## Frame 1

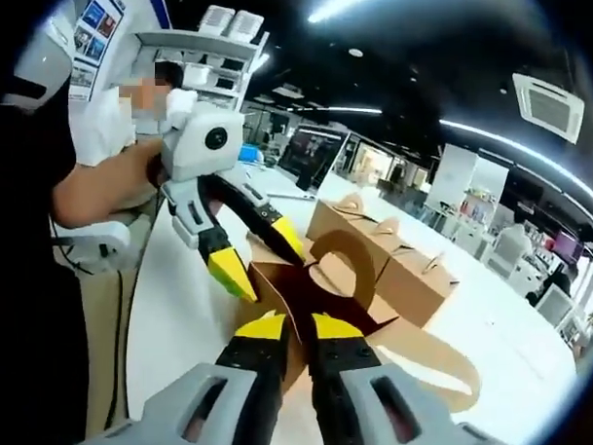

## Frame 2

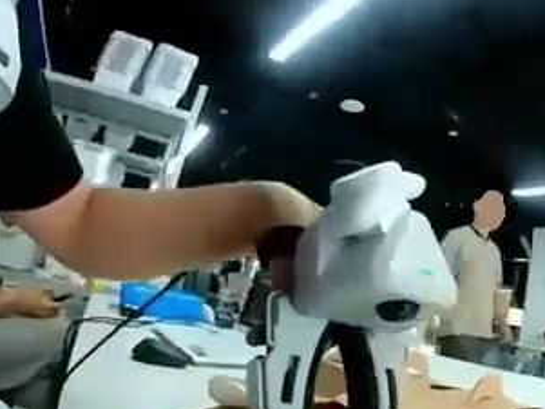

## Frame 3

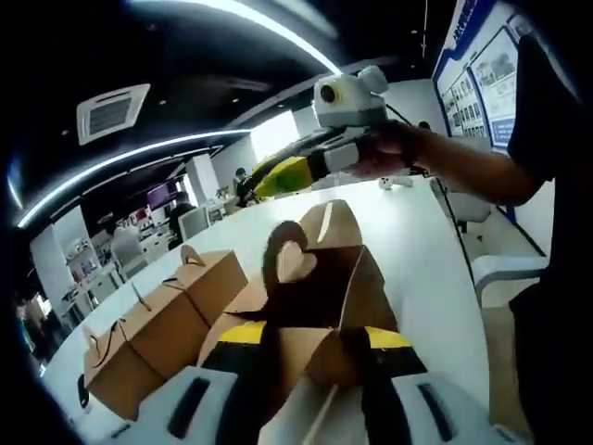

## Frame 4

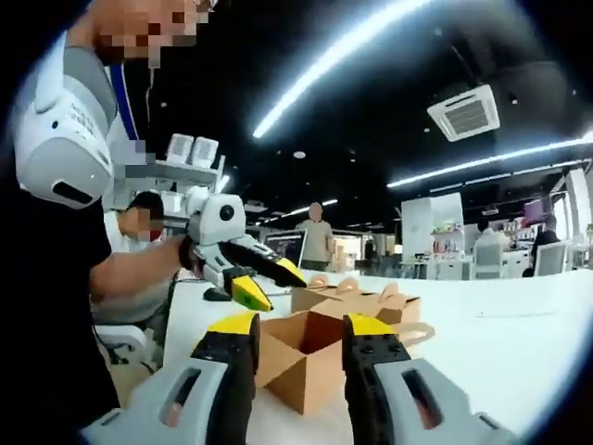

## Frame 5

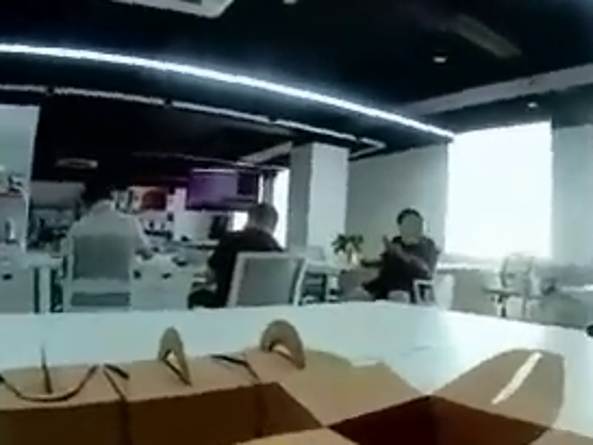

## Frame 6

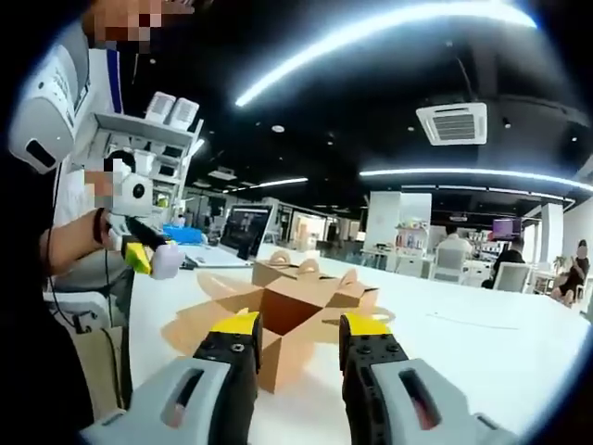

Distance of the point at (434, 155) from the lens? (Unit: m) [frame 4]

2.70 metres

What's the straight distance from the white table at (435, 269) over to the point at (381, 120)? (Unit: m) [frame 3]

0.20 metres

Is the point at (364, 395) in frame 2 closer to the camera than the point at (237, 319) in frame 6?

no

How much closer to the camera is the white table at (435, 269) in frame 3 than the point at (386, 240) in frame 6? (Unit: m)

4.43 metres

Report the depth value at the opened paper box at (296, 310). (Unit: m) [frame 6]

0.24 metres

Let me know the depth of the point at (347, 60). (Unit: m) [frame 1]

2.58 metres

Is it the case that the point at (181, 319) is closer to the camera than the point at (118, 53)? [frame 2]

yes

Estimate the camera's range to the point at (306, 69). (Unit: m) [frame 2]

3.18 metres

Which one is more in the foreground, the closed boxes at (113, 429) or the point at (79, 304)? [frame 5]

the closed boxes at (113, 429)

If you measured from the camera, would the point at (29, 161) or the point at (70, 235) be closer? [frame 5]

the point at (70, 235)

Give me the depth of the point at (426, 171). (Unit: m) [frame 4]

3.30 metres

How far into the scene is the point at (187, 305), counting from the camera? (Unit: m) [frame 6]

0.30 metres

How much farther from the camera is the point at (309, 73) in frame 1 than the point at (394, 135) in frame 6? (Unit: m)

0.99 metres

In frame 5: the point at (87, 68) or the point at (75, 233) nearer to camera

the point at (75, 233)

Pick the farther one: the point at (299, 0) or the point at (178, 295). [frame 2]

the point at (299, 0)

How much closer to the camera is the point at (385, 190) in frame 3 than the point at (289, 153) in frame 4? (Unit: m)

2.74 metres

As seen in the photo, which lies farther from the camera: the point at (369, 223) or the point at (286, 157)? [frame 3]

the point at (369, 223)

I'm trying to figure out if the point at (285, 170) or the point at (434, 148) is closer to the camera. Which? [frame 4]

the point at (434, 148)

